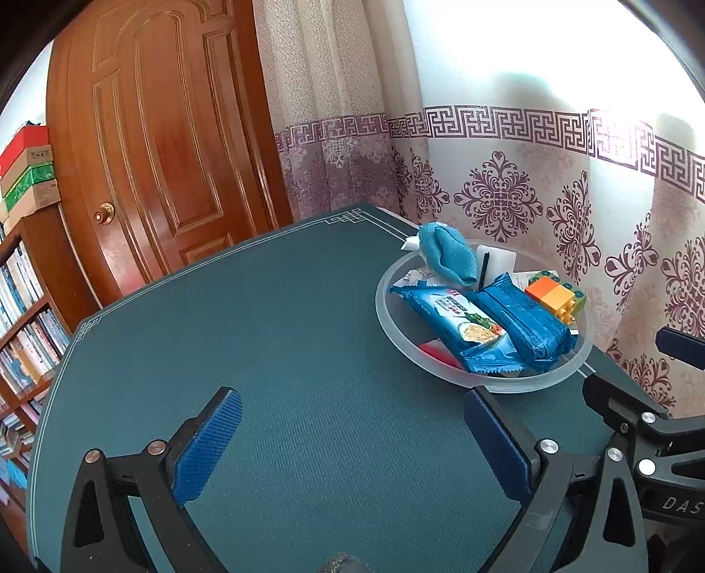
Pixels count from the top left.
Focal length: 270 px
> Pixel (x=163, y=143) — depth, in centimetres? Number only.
56.9
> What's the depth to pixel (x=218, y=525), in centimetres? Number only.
13.2
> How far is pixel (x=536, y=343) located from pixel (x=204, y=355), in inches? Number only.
12.9
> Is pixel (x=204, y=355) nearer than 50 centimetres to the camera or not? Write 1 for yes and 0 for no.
1
